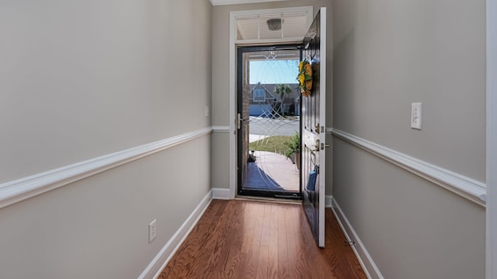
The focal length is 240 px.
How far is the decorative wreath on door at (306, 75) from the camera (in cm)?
253.3
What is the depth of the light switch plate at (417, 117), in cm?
117.3
